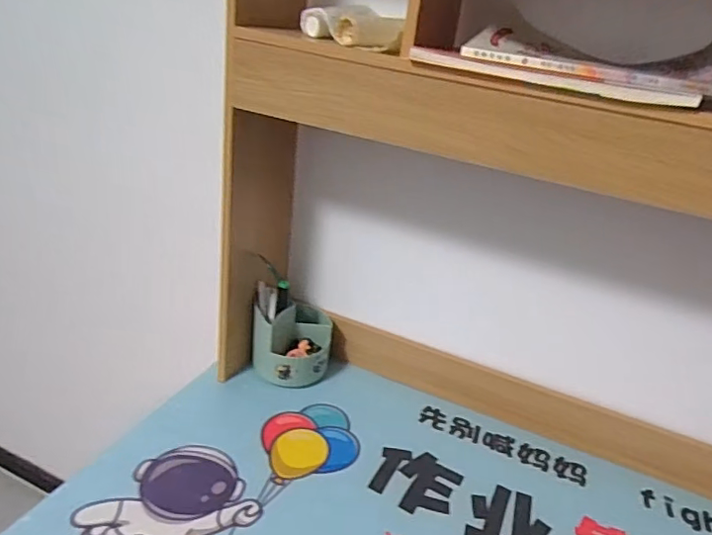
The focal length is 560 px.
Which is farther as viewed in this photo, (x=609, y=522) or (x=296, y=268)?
(x=296, y=268)

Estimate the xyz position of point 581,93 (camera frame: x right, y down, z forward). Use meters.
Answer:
(0.205, -0.158, 0.507)

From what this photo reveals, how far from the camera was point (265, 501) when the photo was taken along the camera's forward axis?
66.1cm

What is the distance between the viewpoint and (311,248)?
0.90 meters

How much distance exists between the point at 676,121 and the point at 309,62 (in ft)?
1.20

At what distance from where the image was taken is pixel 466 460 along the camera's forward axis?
76.3cm

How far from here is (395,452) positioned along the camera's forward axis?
29.89 inches

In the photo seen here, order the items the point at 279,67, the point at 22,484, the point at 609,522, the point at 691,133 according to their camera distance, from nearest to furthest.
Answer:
the point at 691,133 < the point at 279,67 < the point at 609,522 < the point at 22,484

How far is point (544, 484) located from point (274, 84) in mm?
615

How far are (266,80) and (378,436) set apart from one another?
0.49 m

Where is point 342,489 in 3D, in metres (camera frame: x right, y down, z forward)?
(-0.017, 0.277, 0.693)

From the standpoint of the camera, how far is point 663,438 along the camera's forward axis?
2.701 ft

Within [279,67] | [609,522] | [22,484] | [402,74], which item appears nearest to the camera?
[402,74]

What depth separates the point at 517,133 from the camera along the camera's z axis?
0.55 meters

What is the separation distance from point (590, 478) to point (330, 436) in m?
0.36

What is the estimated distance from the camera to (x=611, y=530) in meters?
0.69

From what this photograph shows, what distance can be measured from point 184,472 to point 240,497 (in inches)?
3.11

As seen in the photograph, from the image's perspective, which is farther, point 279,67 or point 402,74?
point 279,67

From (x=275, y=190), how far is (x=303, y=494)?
1.400 ft

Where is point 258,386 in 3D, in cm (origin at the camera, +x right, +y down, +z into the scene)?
(-14.9, 18.2, 84.9)

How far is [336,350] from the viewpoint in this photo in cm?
92.1

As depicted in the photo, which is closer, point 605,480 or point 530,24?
point 530,24

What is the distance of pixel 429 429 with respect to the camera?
81.0 centimetres
